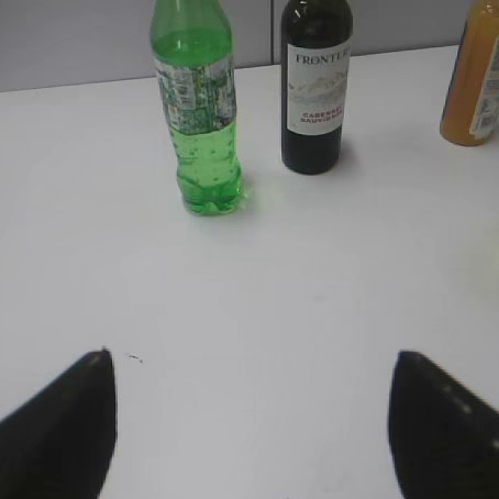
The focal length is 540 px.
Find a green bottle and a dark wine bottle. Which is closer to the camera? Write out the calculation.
Green bottle: pixel (191, 37), depth: about 38.4 cm
Dark wine bottle: pixel (317, 26), depth: about 42.4 cm
Compare the depths: 38.4 < 42.4
Closer to the camera: green bottle
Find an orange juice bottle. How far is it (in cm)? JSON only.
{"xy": [497, 26], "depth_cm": 46.0}
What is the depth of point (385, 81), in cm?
65.9
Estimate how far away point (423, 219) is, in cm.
49.5
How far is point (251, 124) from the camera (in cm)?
61.0
